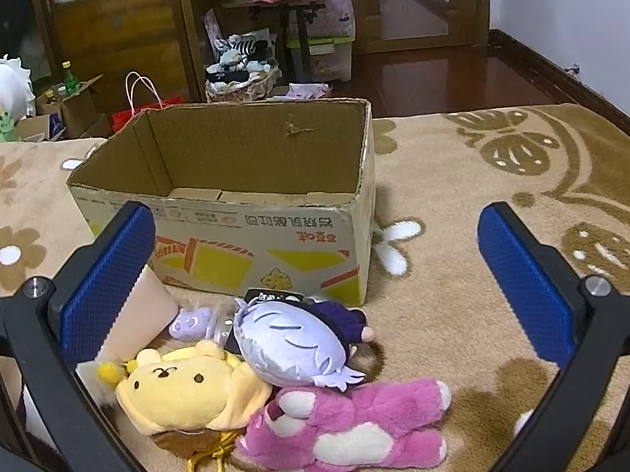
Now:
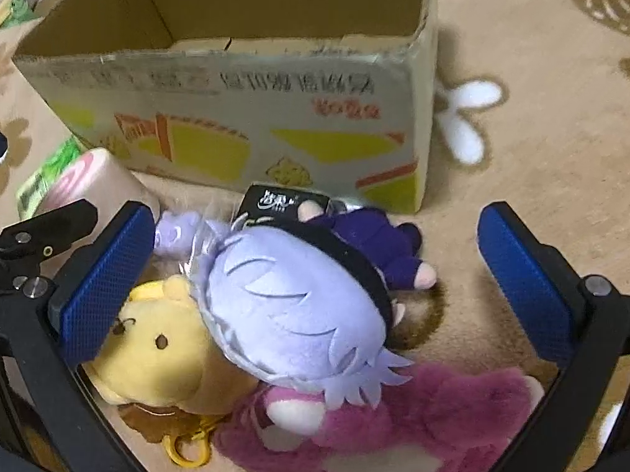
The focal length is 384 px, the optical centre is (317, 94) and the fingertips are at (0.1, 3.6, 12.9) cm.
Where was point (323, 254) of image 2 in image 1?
[307, 312]
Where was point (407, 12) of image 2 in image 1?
[350, 179]
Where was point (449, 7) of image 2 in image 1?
[385, 169]
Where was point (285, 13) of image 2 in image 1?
[266, 174]
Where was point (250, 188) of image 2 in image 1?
[248, 291]
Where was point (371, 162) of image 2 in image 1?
[330, 270]
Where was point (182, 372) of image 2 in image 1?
[213, 397]
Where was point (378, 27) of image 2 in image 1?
[332, 187]
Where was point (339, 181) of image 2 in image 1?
[309, 284]
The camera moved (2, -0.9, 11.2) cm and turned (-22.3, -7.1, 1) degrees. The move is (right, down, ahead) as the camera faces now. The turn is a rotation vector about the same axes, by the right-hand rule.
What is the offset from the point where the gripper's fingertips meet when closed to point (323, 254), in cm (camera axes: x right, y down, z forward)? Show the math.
In image 1: (307, 312)
Lens distortion: too large to triangulate
Depth by eye: about 11.6 cm
Right of the camera: about 0.2 cm
Down from the camera: about 5.2 cm
From the fingertips = (right, down, depth) - fingertips = (0.2, 5.2, 11.6) - (0.1, 3.6, 12.9) = (0.1, 1.6, -1.3) cm
Is that point where the fingertips would close? maybe
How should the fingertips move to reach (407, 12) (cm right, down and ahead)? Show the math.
In image 1: (350, 179)
Lens distortion: too large to triangulate
Depth by eye: about 26.1 cm
Right of the camera: about 6.4 cm
Down from the camera: about -5.7 cm
From the fingertips = (right, down, depth) - fingertips = (6.4, -5.7, 26.1) - (0.1, 3.6, 12.9) = (6.3, -9.3, 13.2) cm
Is that point where the fingertips would close? no
